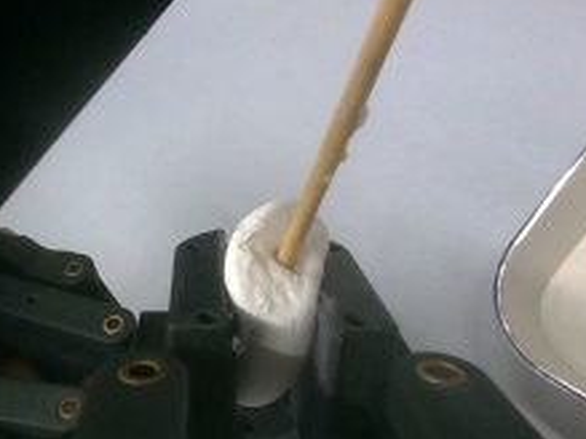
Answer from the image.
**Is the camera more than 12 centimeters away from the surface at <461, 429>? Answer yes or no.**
No.

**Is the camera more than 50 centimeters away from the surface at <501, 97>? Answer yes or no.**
No.

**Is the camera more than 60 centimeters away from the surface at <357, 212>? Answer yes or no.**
No.

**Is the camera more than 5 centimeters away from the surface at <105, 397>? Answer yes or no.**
Yes.

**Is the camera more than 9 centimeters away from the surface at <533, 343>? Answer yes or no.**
Yes.

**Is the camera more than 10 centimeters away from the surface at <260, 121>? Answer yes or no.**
Yes.

